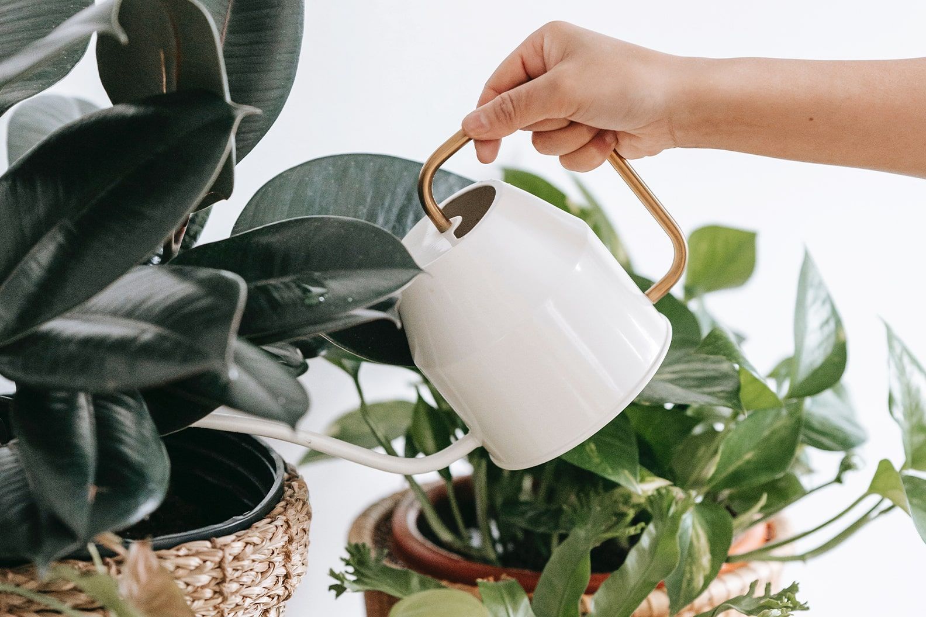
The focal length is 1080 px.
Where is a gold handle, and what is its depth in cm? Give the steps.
Pixel: (614, 162)
Edges: (421, 167), (684, 239)
Size in pixels = sqrt((684 - 421)^2 + (239 - 167)^2) = 273 px
Real size ≈ 15.9 cm
Depth = focal length * real size / size in pixels = 1080 * 15.9 / 273 = 62.9 cm
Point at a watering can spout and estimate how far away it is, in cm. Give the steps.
Pixel: (337, 446)
Edges: (198, 421), (479, 446)
Size in pixels = sqrt((479 - 198)^2 + (446 - 421)^2) = 282 px
Real size ≈ 15.1 cm
Depth = focal length * real size / size in pixels = 1080 * 15.1 / 282 = 57.8 cm
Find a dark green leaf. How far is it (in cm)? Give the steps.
Pixel: (308, 274)
Edges: (173, 263), (420, 270)
Size in pixels = sqrt((420 - 173)^2 + (270 - 263)^2) = 247 px
Real size ≈ 11.8 cm
Depth = focal length * real size / size in pixels = 1080 * 11.8 / 247 = 51.6 cm
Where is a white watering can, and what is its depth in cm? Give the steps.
Pixel: (517, 323)
Edges: (209, 427), (676, 228)
Size in pixels = sqrt((676 - 209)^2 + (427 - 228)^2) = 508 px
Real size ≈ 26.6 cm
Depth = focal length * real size / size in pixels = 1080 * 26.6 / 508 = 56.6 cm
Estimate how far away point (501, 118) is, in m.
0.631
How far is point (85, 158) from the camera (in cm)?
48.4
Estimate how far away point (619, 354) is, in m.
0.567
